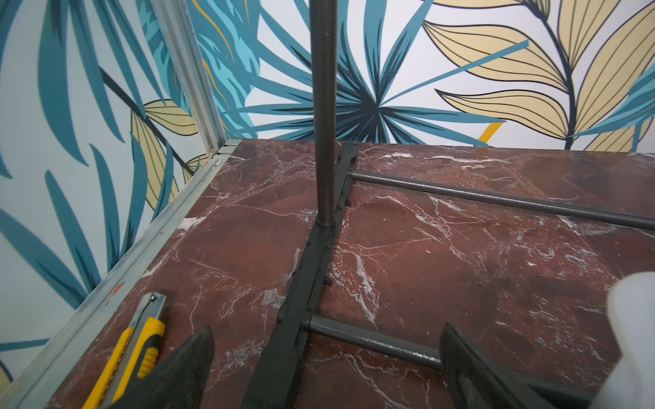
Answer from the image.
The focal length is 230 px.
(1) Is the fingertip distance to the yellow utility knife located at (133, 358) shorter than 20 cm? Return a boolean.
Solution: true
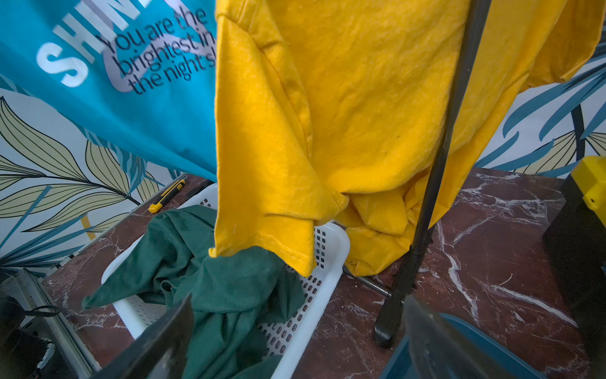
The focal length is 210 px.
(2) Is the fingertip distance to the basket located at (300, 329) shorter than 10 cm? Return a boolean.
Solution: false
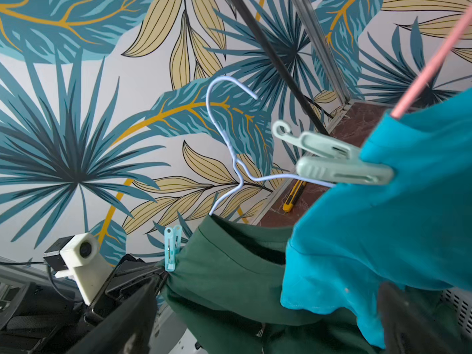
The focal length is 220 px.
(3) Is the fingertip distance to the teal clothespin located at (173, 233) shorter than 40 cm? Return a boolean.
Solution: true
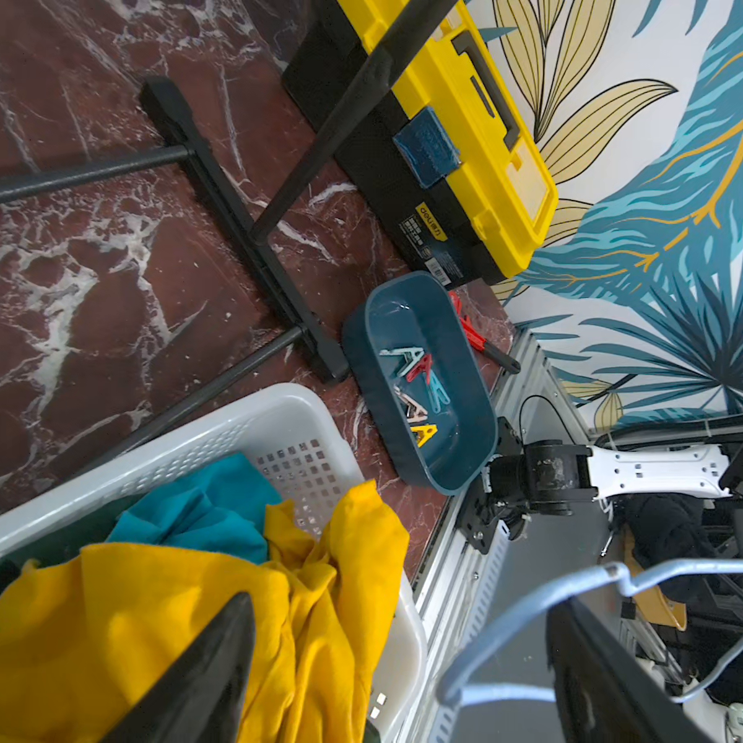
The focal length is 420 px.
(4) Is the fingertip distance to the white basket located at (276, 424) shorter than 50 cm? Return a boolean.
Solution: true
